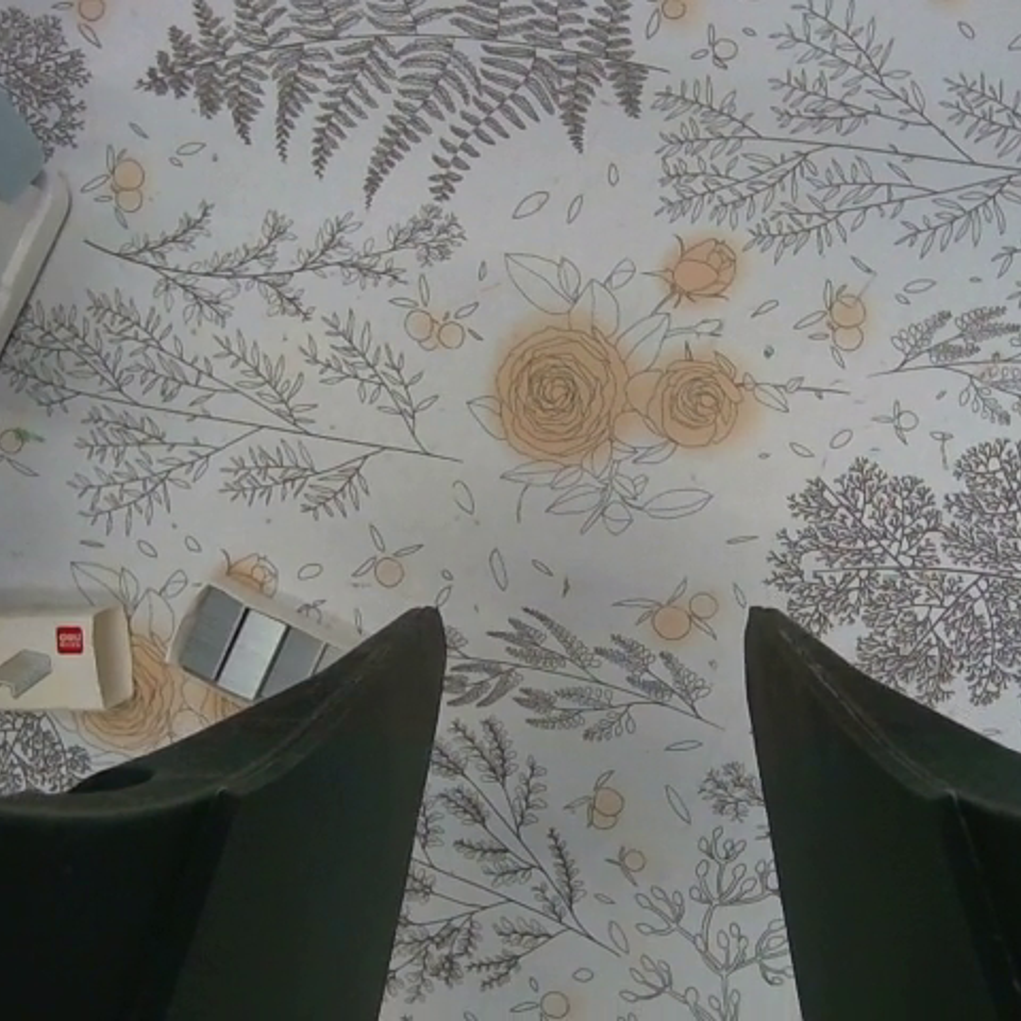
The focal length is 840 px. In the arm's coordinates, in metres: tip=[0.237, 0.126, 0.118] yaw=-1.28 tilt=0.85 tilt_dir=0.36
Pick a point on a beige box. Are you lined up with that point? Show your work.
Beige box: at (39, 660)
Where the gripper would land, going straight down: (627, 572)
Offset right in the picture ≈ -0.179 m
Offset up in the picture ≈ -0.027 m
Picture right, in the arm's axes = (cos(yaw), sin(yaw)) = (cos(-1.28), sin(-1.28)) = (0.287, -0.958)
Picture up, in the arm's axes = (-sin(yaw), cos(yaw)) = (0.958, 0.287)
Move = offset right · picture right + offset up · picture up = -0.179 · (0.287, -0.958) + (-0.027) · (0.958, 0.287) = (-0.077, 0.164) m
Goal = tip + move = (0.237, 0.126) + (-0.077, 0.164) = (0.160, 0.290) m
Distance to move = √((-0.077)² + 0.164²) = 0.181 m
Lined up (within 0.02 m)? 0.181 ≥ 0.02, so no
